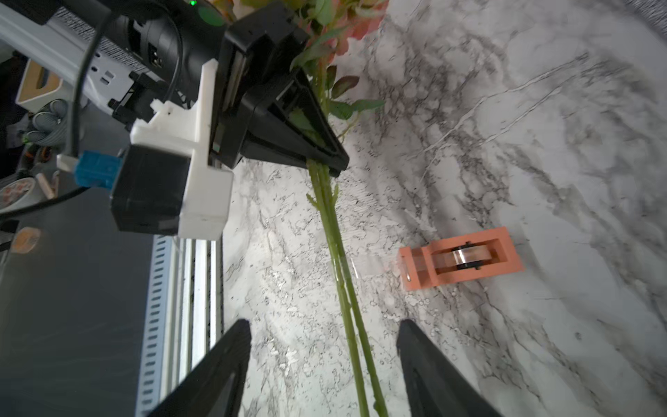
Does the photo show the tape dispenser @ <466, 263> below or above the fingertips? above
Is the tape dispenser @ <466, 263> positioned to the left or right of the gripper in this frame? right
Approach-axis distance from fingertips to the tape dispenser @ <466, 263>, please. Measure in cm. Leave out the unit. 13.3
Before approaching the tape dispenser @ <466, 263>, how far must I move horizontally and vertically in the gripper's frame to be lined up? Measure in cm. 14.8 to the right, 7.7 down
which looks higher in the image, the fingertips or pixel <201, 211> pixel <201, 211>
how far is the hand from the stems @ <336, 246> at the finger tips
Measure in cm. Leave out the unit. 7.8
